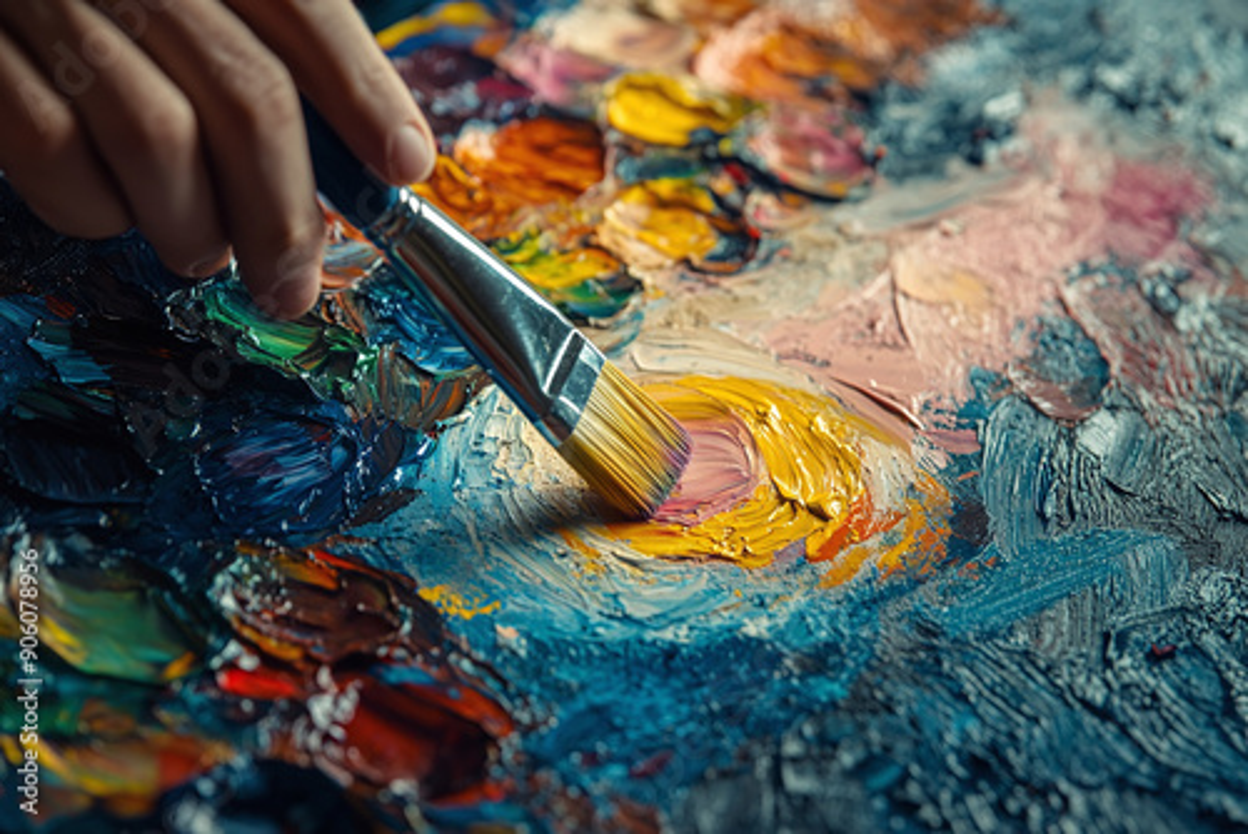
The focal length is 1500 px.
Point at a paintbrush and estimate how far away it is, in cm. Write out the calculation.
Location: (515, 333)
Edge pixels: (305, 118), (670, 493)
Size in the image = sqrt((670 - 305)**2 + (493 - 118)**2) = 523 px
Real size ~ 9.5 cm
Depth = focal length * real size / size in the image = 1500 * 9.5 / 523 = 27.2 cm
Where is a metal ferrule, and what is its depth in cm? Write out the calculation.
Location: (492, 313)
Edge pixels: (390, 208), (582, 410)
Size in the image = sqrt((582 - 390)**2 + (410 - 208)**2) = 279 px
Real size ~ 5.0 cm
Depth = focal length * real size / size in the image = 1500 * 5.0 / 279 = 26.9 cm
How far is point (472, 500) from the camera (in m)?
0.279
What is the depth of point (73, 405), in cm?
26.6
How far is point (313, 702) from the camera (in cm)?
23.7
